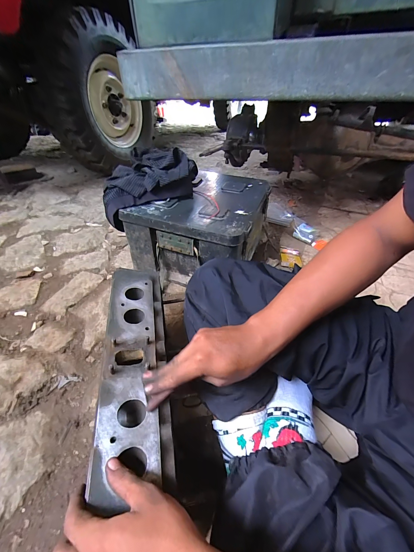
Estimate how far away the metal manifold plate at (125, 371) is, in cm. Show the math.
Opposite edges: (122, 268), (122, 513)
Actual span: about 39.3 cm
Span in pixels = 513 - 268 = 245 px
Focal length: about 240 px
Depth = focal length * actual span / span in pixels = 240 * 39.3 / 245 = 38.5 cm
